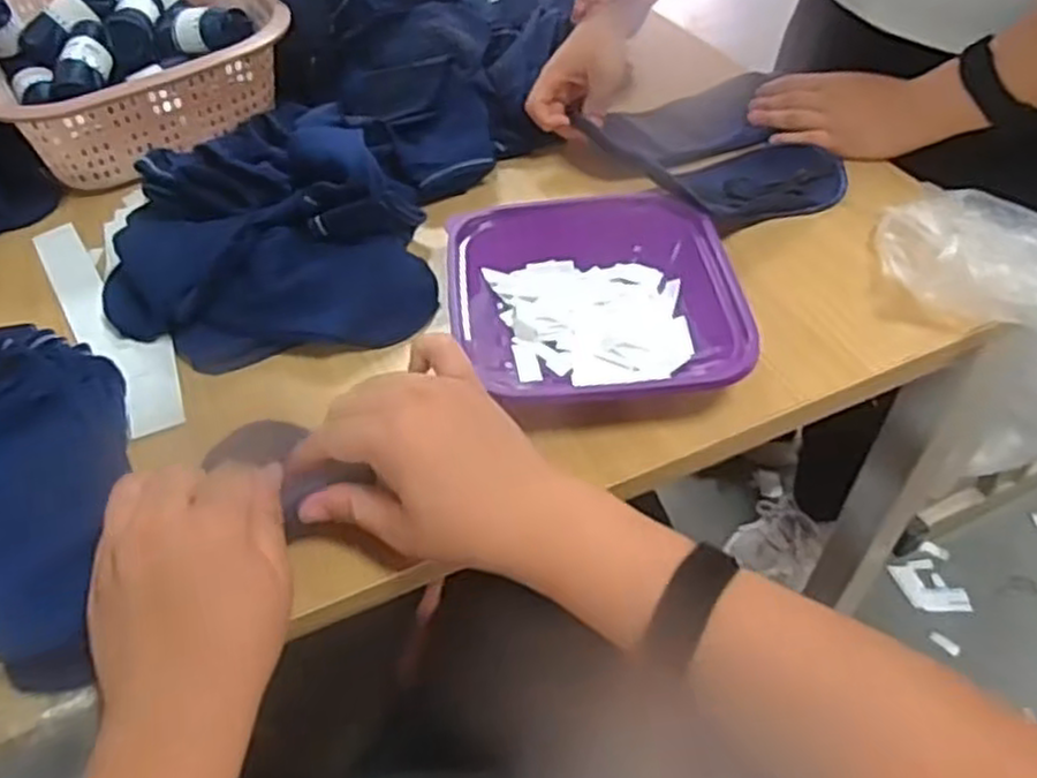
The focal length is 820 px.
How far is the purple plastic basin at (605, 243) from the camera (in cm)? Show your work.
Edge pixels: (448, 315), (742, 287)
Physical span ≈ 20.5 cm
Apparent span = sqrt((742 - 448)^2 + (315 - 287)^2) = 295 px
Depth = focal length * physical span / apparent span = 820 * 20.5 / 295 = 57.0 cm
